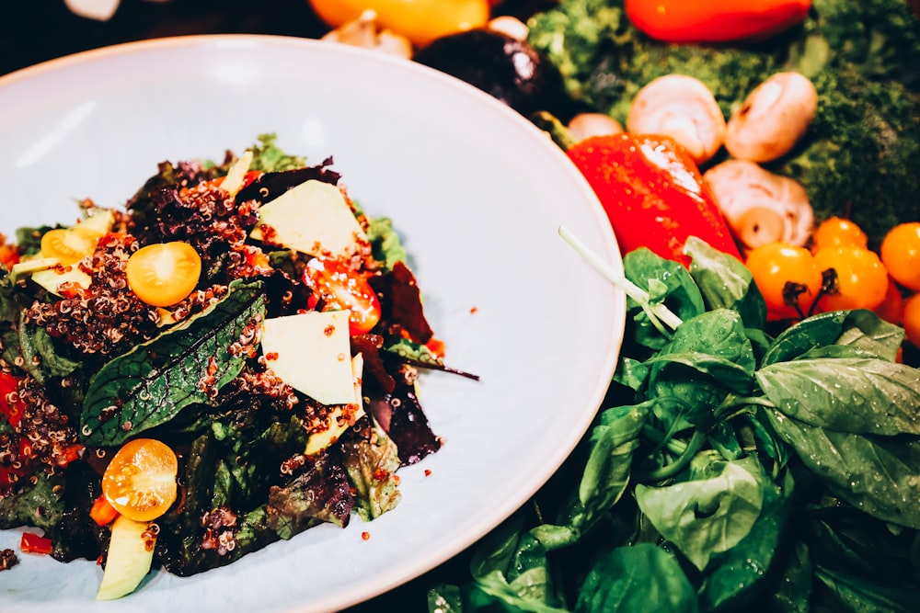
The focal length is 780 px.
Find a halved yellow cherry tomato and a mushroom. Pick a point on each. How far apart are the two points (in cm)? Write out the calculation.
Halved yellow cherry tomato: pixel (142, 479), depth ≈ 23.7 cm
Mushroom: pixel (760, 203), depth ≈ 34.3 cm
Difference in the image plane ≈ 25.0 cm
Depth difference = 34.3 − 23.7 = 10.6 cm
Total distance = √(difference in the image plane² + depth difference²) = √(25.0² + 10.6²) = 27.2 cm
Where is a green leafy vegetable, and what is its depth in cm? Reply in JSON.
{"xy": [170, 370], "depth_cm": 24.5}
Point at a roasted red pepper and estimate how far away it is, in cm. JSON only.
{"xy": [651, 193], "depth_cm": 31.6}
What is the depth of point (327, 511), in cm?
24.4
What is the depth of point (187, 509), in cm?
23.9
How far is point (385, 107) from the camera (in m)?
0.327
